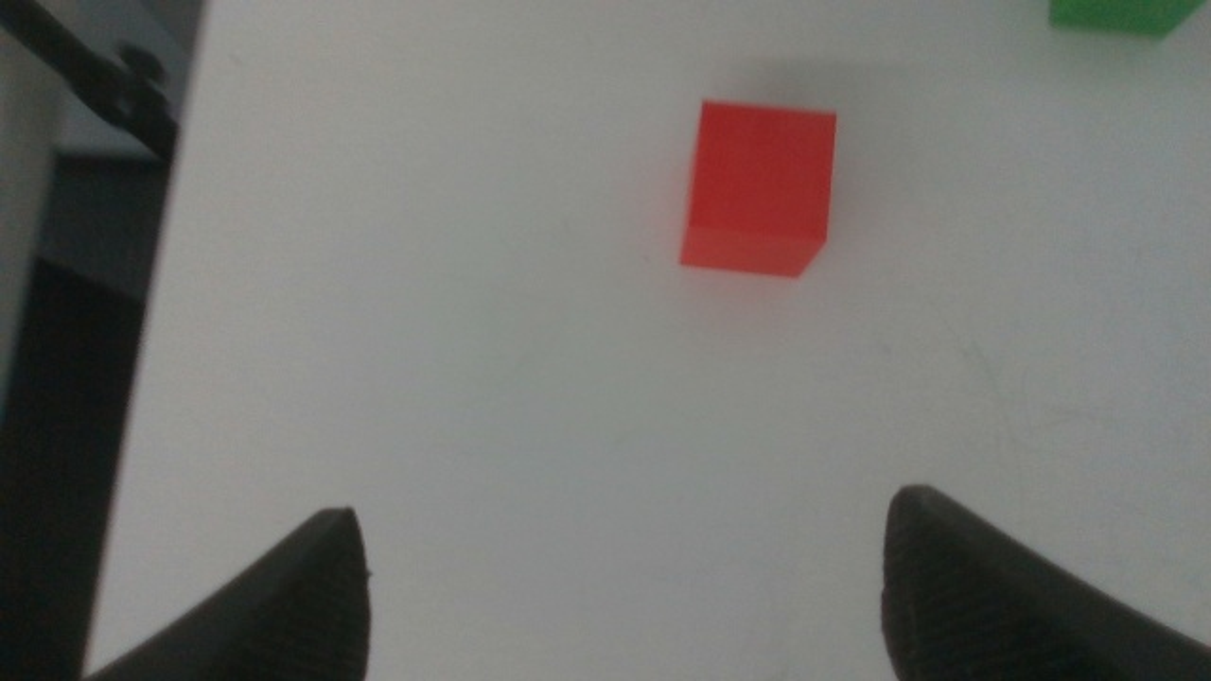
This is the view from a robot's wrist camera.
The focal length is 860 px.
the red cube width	2 in
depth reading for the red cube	12 in
